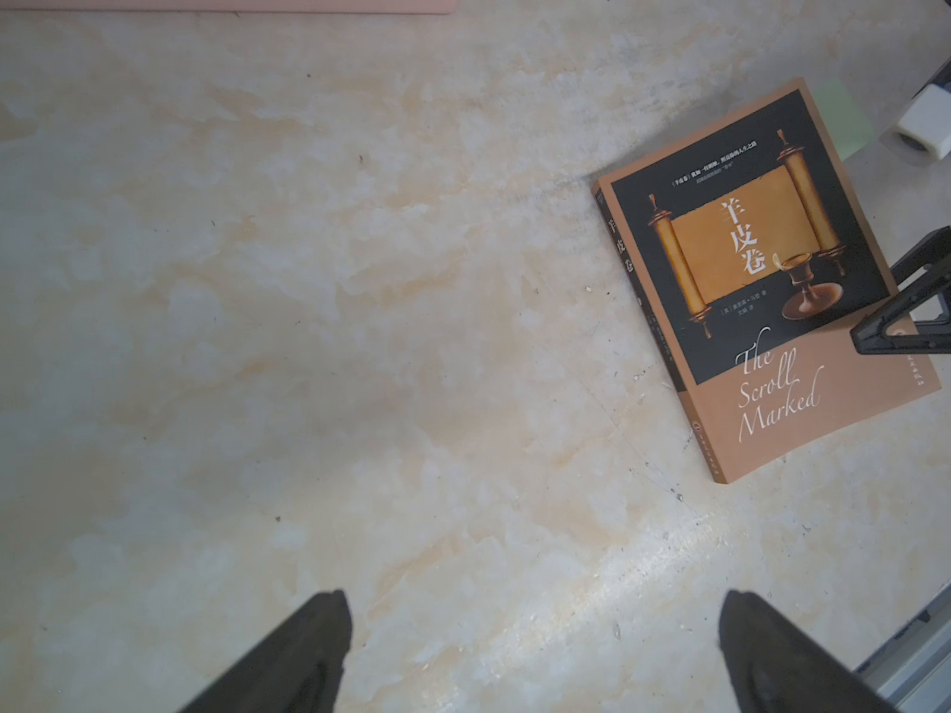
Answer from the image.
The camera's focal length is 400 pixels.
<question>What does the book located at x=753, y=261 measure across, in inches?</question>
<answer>approximately 5.9 inches</answer>
